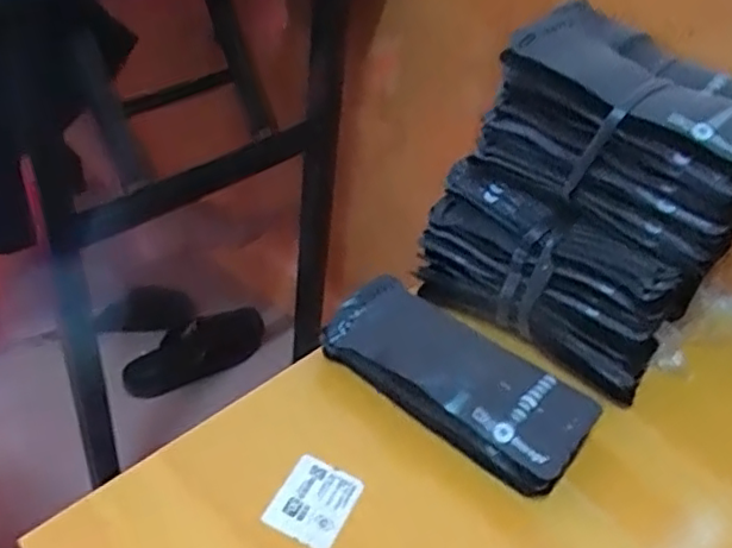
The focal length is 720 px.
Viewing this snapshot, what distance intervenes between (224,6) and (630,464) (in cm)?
64.6

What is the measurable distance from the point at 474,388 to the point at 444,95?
2.419 ft

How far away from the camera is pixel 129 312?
1318mm

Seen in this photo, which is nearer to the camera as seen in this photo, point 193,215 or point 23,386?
point 193,215

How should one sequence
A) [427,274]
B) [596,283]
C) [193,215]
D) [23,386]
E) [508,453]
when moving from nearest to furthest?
[508,453] < [596,283] < [427,274] < [193,215] < [23,386]

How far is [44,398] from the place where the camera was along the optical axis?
4.317 feet

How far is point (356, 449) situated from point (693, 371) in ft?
1.08

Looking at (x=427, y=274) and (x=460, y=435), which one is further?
(x=427, y=274)

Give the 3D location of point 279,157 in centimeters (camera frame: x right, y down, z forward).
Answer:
(-10.4, -14.0, 85.3)

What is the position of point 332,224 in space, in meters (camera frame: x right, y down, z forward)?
(-0.049, -0.074, 1.051)

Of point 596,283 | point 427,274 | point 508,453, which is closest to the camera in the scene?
point 508,453

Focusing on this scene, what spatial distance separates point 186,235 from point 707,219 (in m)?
0.90

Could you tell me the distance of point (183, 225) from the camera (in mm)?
1192

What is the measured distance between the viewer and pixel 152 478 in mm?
484

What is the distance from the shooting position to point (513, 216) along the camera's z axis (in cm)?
60.2

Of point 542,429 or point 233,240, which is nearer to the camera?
point 542,429

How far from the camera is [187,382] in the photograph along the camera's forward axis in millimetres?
1253

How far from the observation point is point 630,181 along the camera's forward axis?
535 mm

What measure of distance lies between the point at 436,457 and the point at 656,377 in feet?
0.78

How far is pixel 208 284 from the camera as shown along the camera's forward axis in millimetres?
1295

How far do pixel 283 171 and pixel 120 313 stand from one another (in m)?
0.44

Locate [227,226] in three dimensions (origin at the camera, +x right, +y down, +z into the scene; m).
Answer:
(-0.233, -0.081, 1.205)

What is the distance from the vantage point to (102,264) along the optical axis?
4.111 ft
